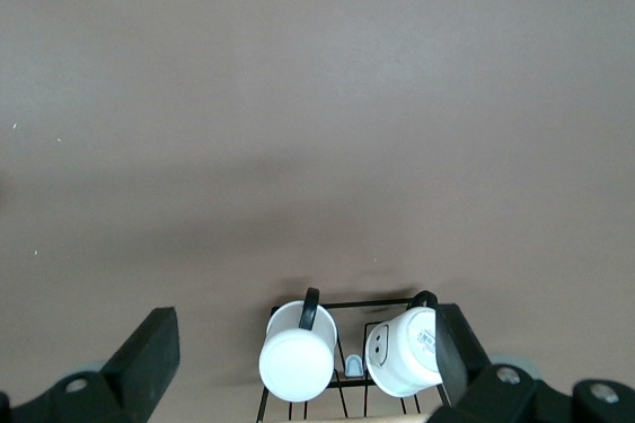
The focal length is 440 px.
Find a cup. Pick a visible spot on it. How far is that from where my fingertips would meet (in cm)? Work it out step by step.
Where the fingertips would meet: pixel (307, 312), depth ≈ 16.4 cm
Cup: pixel (297, 352), depth ≈ 50.0 cm
Forward = object depth - fingertip depth = 50.0 - 16.4 = 33.6 cm
Right of the fingertips ≈ -3.5 cm
Down from the fingertips ≈ 16.8 cm
Distance = √(forward² + right² + down²) = √(33.6² + (-3.5)² + 16.8²) = 37.7 cm
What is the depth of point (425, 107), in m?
0.61
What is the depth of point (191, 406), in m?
0.67
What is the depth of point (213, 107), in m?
0.61
